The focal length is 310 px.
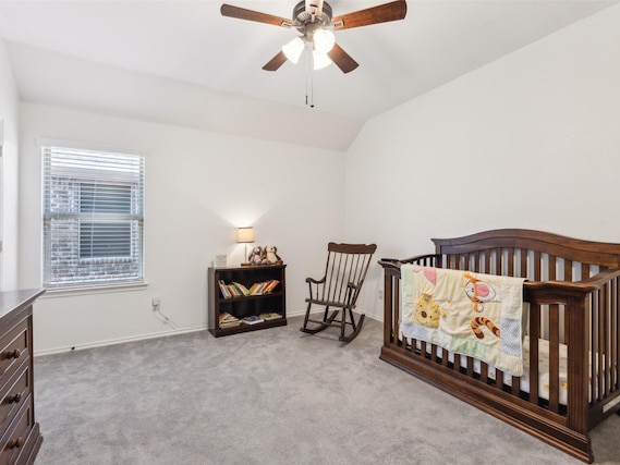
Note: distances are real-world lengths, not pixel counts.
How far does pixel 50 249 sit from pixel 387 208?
363 cm

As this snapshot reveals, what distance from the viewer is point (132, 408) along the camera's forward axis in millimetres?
1992

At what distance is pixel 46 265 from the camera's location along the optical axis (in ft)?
9.42

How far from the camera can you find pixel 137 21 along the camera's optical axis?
215 cm

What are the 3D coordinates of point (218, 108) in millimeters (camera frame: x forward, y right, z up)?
(3415, -1017, 1370)

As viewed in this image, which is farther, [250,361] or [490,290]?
[250,361]

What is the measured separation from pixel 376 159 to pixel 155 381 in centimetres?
341

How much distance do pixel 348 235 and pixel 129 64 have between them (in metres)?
3.27

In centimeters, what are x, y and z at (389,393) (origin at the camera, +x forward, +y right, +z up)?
(226, 56, -115)

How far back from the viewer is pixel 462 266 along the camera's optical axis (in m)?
3.00

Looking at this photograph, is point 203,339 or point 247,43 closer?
point 247,43

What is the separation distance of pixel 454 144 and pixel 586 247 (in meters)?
1.44

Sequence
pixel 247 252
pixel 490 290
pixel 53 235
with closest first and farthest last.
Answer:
pixel 490 290 → pixel 53 235 → pixel 247 252

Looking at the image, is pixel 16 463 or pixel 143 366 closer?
pixel 16 463

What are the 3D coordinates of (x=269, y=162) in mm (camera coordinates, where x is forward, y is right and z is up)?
(4072, -535, 910)

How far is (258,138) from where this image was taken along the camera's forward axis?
3980 mm

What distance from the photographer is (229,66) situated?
2.77 metres

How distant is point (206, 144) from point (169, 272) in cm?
154

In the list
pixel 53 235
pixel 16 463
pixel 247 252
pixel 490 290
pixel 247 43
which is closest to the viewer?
pixel 16 463

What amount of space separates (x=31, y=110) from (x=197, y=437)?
317cm

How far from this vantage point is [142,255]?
330 cm

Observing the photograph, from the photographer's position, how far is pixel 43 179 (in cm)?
283

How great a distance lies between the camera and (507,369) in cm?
195
